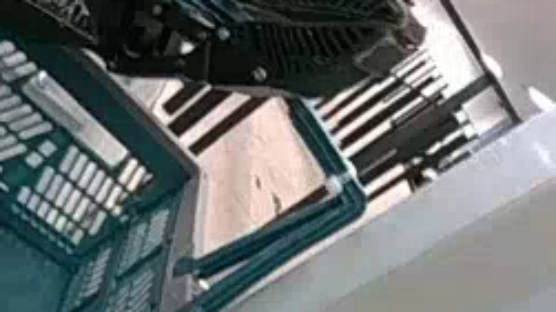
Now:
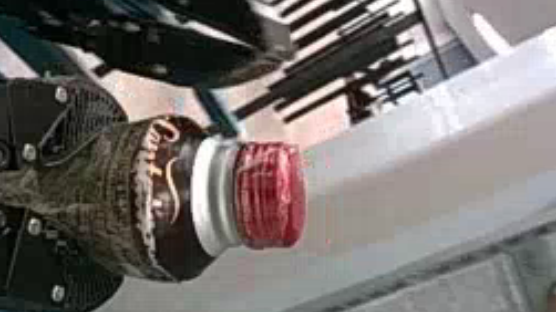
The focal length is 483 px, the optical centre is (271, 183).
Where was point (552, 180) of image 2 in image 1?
out of view
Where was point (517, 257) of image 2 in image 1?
out of view
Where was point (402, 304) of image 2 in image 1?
out of view
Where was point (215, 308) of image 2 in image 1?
out of view
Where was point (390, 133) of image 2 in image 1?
out of view
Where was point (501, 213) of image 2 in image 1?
out of view
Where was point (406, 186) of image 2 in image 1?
out of view
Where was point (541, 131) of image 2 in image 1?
out of view
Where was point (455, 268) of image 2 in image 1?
out of view
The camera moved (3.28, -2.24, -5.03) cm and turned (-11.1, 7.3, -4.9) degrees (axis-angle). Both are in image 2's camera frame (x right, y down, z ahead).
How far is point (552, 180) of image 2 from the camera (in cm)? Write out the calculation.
Same point in image 1: out of view, so can't triangulate
Estimated depth ≈ 24.3 cm
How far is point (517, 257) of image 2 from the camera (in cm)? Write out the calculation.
Same point in image 1: out of view, so can't triangulate
Estimated depth ≈ 28.4 cm
